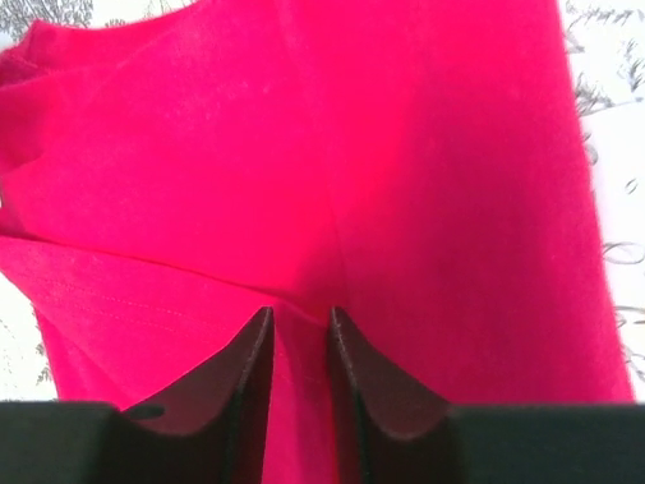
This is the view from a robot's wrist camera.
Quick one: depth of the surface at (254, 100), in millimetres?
Approximately 165 mm.

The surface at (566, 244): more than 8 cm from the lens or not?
yes

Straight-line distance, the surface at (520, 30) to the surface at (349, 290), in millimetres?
About 86 mm apart.

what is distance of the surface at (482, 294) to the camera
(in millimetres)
Roughly 140 mm from the viewpoint.

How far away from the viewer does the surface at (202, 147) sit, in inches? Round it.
The depth is 7 in.

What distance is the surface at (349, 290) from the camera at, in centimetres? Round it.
15 cm from the camera.

